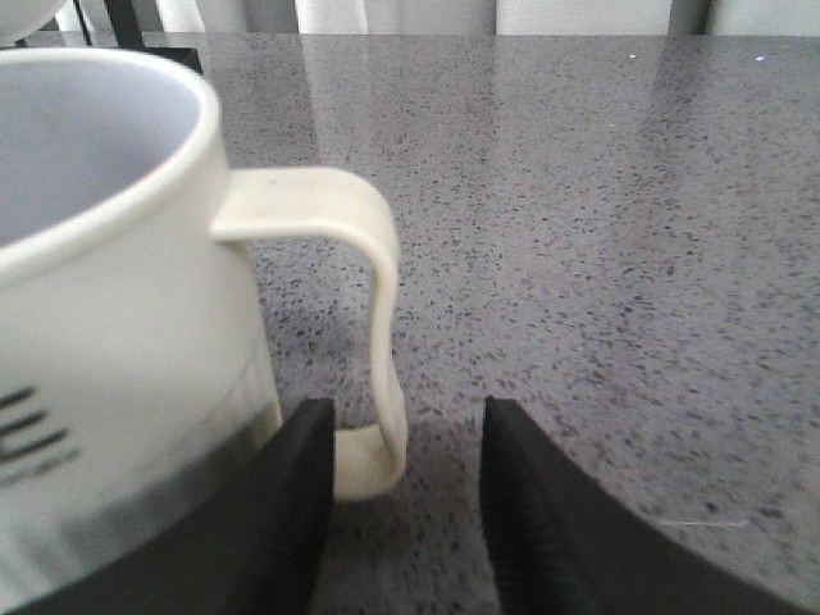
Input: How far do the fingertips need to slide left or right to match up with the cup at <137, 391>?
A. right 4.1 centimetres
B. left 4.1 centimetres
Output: B. left 4.1 centimetres
